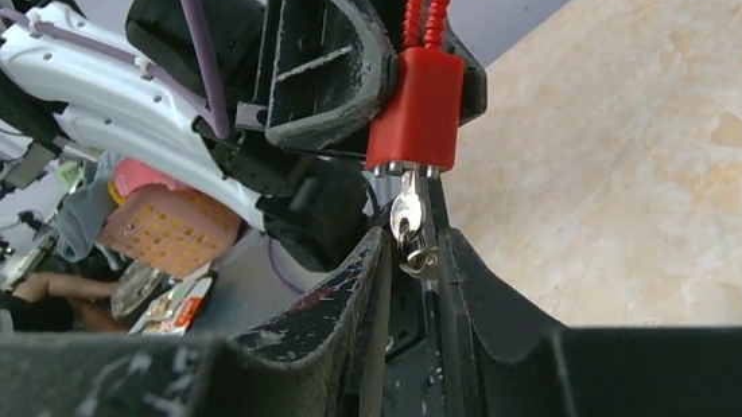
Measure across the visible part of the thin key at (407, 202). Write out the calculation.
True size ≈ 1.9 cm
Edge pixels: (407, 170), (407, 240)
Size in the image = 240 - 170 = 70 px
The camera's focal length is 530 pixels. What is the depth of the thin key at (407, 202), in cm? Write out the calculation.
Depth = focal length * true size / size in the image = 530 * 1.9 / 70 = 14.4 cm
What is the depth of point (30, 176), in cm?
78.4
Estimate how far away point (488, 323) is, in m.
0.08
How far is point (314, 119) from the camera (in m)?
0.17
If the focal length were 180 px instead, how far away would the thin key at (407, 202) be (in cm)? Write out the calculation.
Depth = focal length * true size / size in the image = 180 * 1.9 / 70 = 4.9 cm
